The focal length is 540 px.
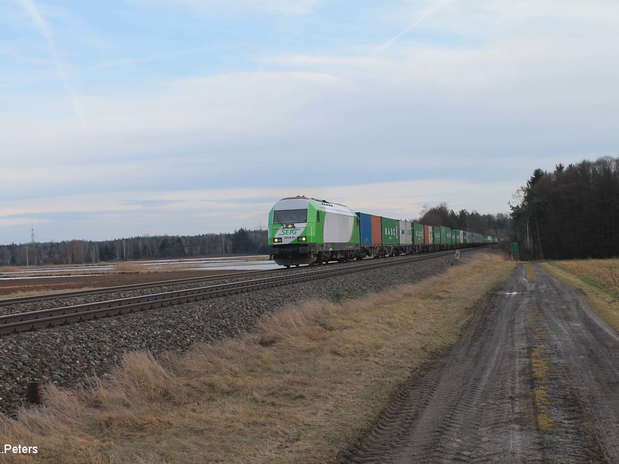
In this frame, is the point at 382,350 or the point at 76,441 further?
the point at 382,350

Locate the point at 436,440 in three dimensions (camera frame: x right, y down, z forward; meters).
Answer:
(1.27, 2.09, 5.39)

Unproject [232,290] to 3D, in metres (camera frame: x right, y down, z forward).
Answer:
(-2.54, 1.92, 17.80)

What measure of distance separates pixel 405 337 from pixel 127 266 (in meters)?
60.2

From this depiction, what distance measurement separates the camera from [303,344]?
424 inches

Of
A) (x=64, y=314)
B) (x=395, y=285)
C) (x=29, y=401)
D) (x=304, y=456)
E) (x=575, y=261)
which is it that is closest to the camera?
(x=304, y=456)

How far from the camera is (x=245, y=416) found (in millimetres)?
6479

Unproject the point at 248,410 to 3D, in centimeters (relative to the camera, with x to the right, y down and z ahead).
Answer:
(-77, 223, 674)

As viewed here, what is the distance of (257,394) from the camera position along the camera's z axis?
739 centimetres

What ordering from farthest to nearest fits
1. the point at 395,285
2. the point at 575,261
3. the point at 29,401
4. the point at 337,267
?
1. the point at 575,261
2. the point at 337,267
3. the point at 395,285
4. the point at 29,401

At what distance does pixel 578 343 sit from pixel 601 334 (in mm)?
1465

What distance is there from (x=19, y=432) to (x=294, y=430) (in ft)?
9.96

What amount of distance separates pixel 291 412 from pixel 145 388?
261 cm

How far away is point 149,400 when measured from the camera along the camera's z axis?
24.8 feet

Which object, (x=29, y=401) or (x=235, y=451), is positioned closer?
(x=235, y=451)

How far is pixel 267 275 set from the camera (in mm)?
25325

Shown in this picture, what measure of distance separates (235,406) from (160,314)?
667 cm

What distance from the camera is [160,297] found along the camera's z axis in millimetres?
16037

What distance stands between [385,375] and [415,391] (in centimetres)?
94

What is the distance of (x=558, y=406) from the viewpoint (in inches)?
249

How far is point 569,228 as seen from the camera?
253 ft

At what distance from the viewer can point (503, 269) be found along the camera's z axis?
40.5 metres

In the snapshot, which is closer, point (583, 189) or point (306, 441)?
point (306, 441)
